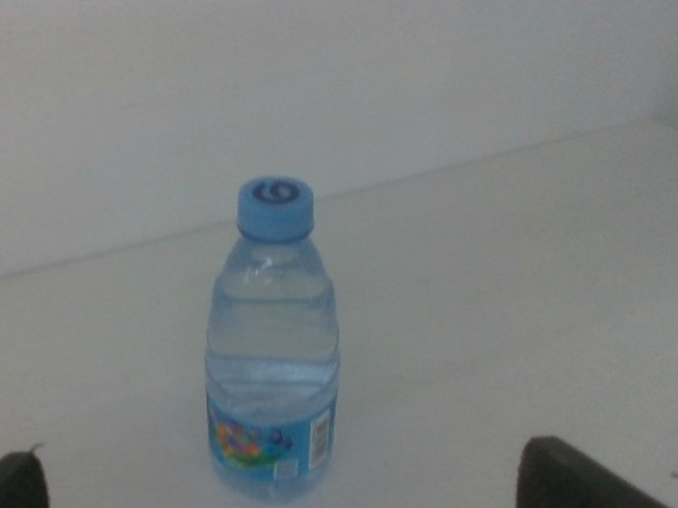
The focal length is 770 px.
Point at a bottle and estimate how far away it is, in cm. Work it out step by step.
Position in the image: (275, 336)
Endpoints: (207, 340), (338, 340)
Size in the image = 338 - 207 = 131 px
Real size: about 5.8 cm
Distance from the camera = focal length * real size / size in the image = 770 * 5.8 / 131 = 34.1 cm
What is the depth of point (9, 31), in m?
0.467
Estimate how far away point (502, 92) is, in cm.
66.8
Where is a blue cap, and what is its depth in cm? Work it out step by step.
Position in the image: (275, 197)
Endpoints: (238, 209), (312, 209)
Size in the image = 312 - 238 = 74 px
Real size: about 2.9 cm
Distance from the camera = focal length * real size / size in the image = 770 * 2.9 / 74 = 30.2 cm
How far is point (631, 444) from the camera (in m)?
0.420
